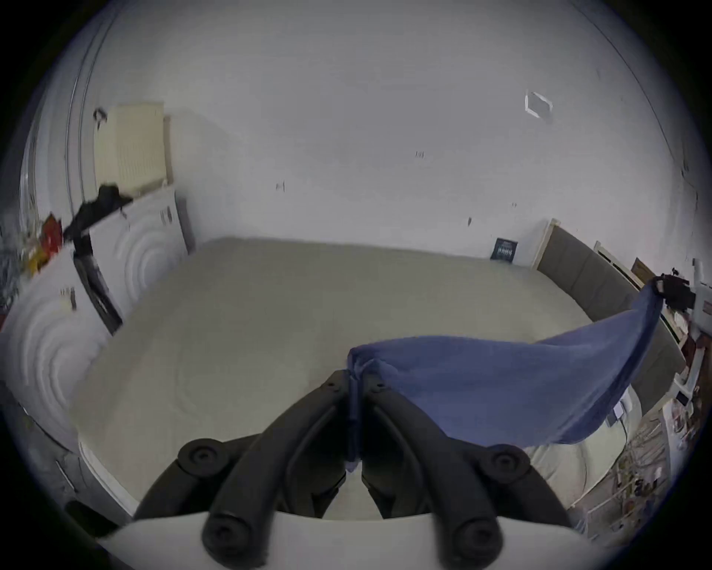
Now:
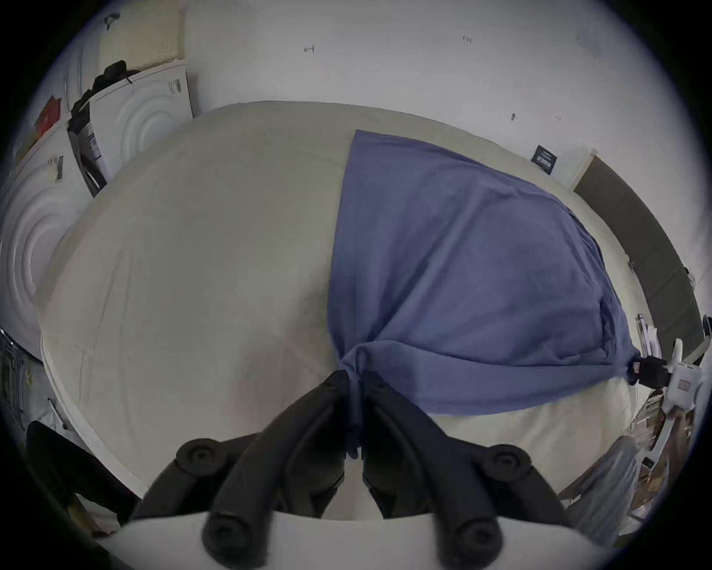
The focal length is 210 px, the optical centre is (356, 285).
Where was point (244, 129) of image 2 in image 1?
[231, 304]
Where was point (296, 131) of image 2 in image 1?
[273, 319]
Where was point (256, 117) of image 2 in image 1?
[240, 277]
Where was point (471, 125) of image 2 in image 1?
[431, 242]
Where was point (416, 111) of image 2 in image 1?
[379, 240]
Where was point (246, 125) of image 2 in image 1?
[232, 294]
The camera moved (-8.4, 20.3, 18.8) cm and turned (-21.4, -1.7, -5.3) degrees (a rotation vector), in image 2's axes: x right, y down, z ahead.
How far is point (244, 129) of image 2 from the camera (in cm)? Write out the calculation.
In image 1: (231, 304)
Lens distortion: too large to triangulate
Depth ≈ 38.8 cm
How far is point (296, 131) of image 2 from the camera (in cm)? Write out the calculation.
In image 1: (273, 319)
Lens distortion: too large to triangulate
Depth ≈ 37.2 cm
